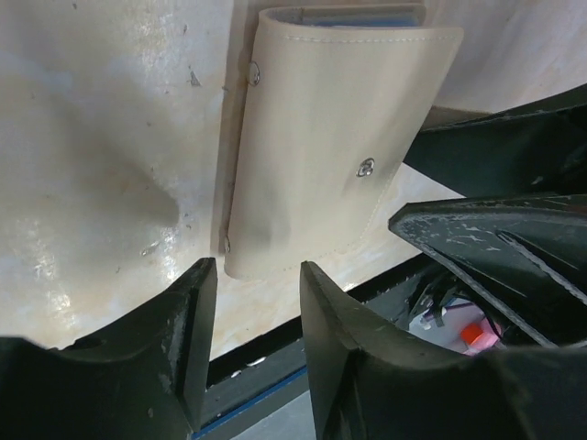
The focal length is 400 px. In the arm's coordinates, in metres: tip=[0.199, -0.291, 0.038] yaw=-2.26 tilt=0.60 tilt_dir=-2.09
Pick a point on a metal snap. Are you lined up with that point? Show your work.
Metal snap: at (369, 164)
Spot straight below the gripper: (234, 247)
Error right in the image ~ 0.055 m
Error up in the image ~ 0.026 m
Image right, in the arm's axes = (cos(yaw), sin(yaw)) = (cos(-2.26), sin(-2.26)) = (-0.636, -0.772)
Image up, in the arm's axes = (-sin(yaw), cos(yaw)) = (0.772, -0.636)
Move = error right * image right + error up * image up = 0.055 * (-0.636, -0.772) + 0.026 * (0.772, -0.636) = (-0.015, -0.059) m
Target = tip + move = (0.199, -0.291) + (-0.015, -0.059) = (0.184, -0.350) m
Length of the move = sqrt((-0.015)**2 + (-0.059)**2) = 0.061 m
Lined up (within 0.02 m)? 0.061 >= 0.02, so no
